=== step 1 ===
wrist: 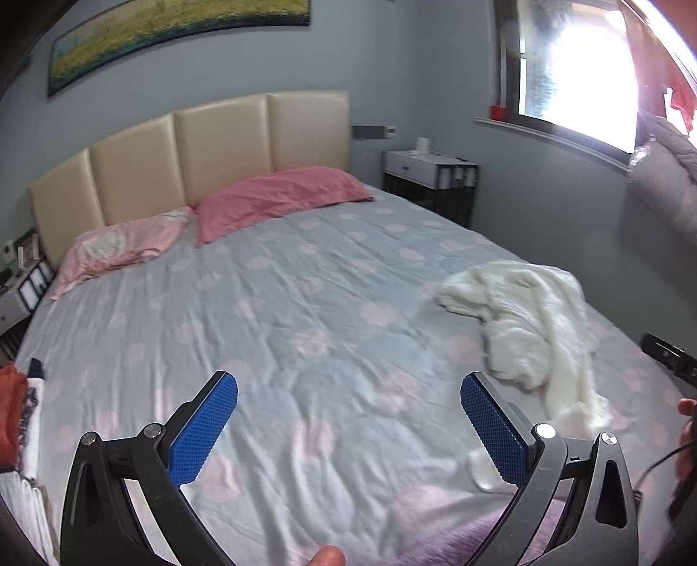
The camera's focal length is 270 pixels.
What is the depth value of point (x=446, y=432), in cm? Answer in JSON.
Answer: {"result_cm": 32.4}
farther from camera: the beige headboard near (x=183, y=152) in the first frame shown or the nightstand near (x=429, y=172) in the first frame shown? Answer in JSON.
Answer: {"result": "nightstand"}
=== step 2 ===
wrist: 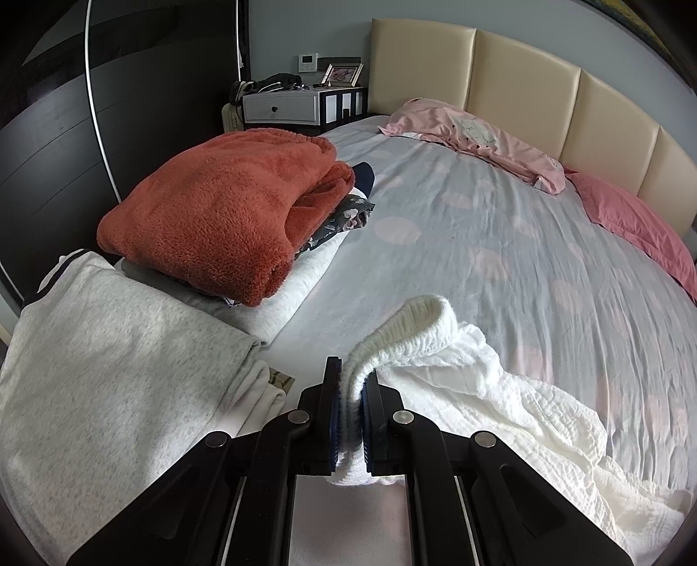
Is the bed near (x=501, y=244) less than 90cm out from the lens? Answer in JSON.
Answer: {"result": true}
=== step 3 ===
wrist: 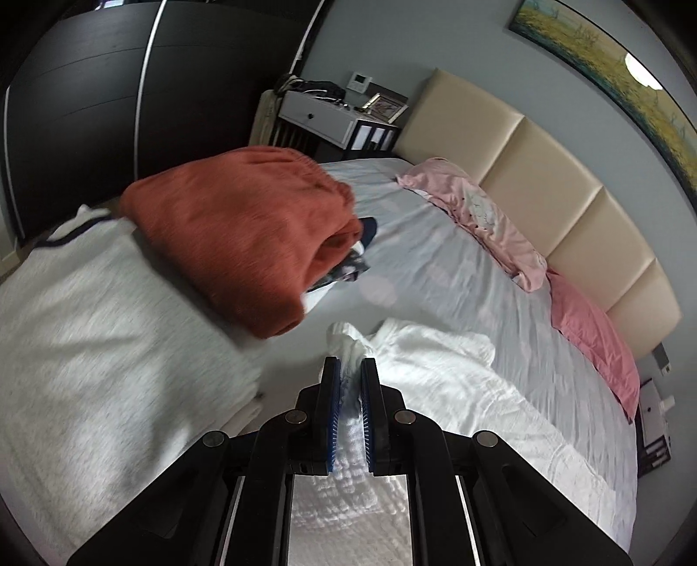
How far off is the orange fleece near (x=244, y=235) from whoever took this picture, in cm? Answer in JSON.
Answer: {"result_cm": 21.2}
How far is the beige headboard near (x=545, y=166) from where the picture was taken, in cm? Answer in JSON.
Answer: {"result_cm": 82.2}
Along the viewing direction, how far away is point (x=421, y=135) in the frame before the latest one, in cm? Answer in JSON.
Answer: {"result_cm": 75.6}
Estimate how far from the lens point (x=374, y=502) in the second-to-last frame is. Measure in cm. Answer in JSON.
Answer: {"result_cm": 15.7}
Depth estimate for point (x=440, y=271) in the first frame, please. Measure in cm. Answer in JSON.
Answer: {"result_cm": 65.7}
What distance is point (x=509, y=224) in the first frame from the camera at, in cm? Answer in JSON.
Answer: {"result_cm": 139.6}
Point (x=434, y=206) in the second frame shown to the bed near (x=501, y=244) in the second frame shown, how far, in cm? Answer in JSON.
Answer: {"result_cm": 13.9}
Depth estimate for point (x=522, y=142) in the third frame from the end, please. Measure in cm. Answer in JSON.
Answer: {"result_cm": 108.9}
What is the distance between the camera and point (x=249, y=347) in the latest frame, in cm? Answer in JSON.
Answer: {"result_cm": 27.2}
